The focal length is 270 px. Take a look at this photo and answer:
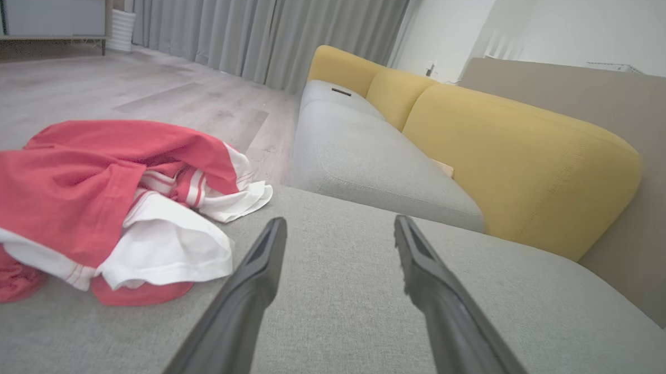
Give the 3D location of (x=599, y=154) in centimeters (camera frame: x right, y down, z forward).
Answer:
(69.0, -8.7, 67.3)

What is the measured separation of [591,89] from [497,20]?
1.04m

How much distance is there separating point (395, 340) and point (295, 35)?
12.602 feet

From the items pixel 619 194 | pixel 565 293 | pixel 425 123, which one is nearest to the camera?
pixel 565 293

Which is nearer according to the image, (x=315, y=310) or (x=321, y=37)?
(x=315, y=310)

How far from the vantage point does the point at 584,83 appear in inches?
39.32

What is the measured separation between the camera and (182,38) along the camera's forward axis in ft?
11.01

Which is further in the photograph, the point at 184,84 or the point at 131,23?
the point at 131,23

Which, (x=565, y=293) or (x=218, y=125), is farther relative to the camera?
(x=218, y=125)

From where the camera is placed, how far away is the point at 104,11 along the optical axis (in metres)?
2.23

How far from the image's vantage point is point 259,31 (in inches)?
133.93

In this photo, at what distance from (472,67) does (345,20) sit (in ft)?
7.32

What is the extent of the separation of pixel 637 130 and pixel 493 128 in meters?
0.41

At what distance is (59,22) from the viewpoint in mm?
1818

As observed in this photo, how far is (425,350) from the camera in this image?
0.25 meters

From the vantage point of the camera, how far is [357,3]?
11.114 feet

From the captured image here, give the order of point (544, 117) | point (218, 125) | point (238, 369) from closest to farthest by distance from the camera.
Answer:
point (238, 369)
point (544, 117)
point (218, 125)

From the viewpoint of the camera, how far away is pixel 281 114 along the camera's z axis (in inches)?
99.20

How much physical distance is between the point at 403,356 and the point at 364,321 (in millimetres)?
47

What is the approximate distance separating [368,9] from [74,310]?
13.129 ft

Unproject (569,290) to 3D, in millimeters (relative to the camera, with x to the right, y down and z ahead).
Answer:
(421, 184, 454)

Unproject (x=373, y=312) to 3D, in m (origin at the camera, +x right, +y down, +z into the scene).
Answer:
(0.041, 0.130, 0.274)

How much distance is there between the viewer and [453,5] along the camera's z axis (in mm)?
2237
